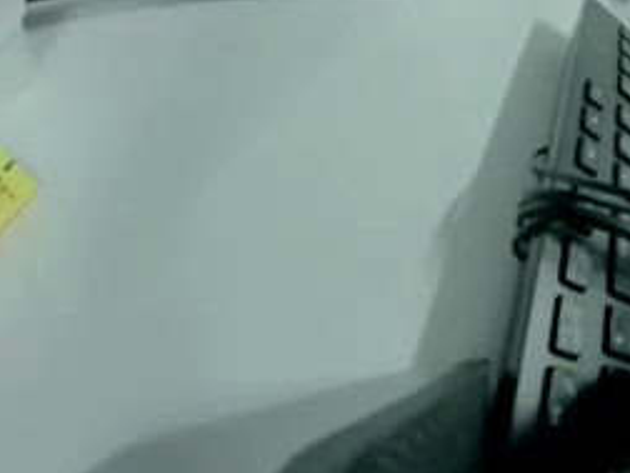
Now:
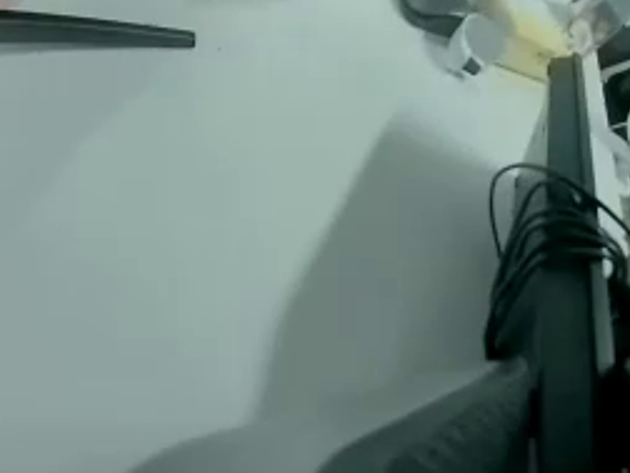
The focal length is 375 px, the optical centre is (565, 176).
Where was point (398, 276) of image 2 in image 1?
out of view
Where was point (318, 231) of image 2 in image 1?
hidden
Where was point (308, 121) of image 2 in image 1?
[529, 69]
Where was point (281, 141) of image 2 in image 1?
[509, 88]
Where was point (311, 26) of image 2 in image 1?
out of view
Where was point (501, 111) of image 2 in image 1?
out of view
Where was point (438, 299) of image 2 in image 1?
out of view
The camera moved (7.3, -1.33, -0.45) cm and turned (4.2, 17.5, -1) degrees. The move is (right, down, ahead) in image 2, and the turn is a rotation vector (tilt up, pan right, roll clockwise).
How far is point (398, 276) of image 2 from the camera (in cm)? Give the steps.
Same point in image 1: out of view, so can't triangulate
Depth: about 19.9 cm
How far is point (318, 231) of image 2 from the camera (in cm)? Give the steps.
Same point in image 1: hidden, so can't triangulate
Depth: about 17.5 cm
